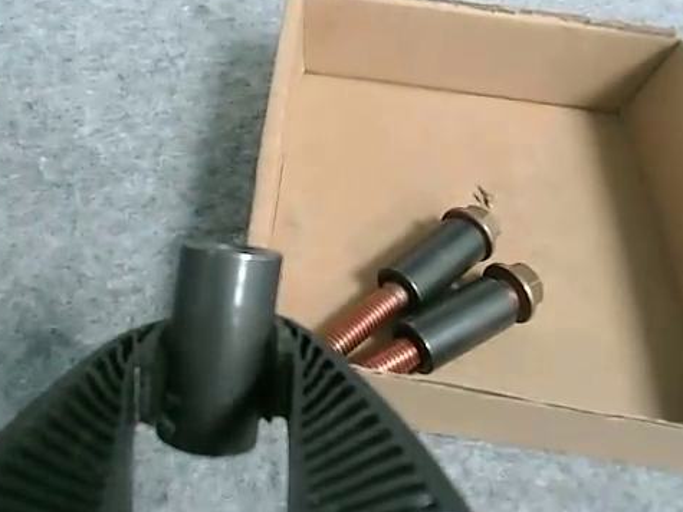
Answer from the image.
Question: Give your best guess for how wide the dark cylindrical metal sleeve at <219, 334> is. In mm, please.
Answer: Around 18 millimetres

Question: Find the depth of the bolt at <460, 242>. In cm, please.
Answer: Around 20.2 centimetres

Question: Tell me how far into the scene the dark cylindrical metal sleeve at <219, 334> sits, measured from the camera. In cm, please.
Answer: Around 10.2 centimetres

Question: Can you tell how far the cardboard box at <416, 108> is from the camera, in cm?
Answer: Around 26.0 centimetres

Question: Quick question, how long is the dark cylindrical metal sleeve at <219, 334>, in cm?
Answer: Around 3.6 centimetres

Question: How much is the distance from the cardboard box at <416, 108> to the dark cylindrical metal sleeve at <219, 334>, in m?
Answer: Around 0.183 metres

